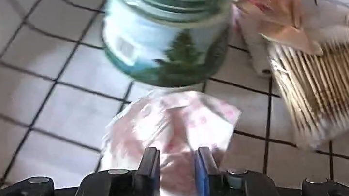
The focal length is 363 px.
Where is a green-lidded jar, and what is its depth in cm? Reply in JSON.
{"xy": [169, 19], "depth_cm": 18.9}
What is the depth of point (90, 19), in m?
0.272
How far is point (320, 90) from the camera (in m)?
0.215
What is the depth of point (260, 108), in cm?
23.3
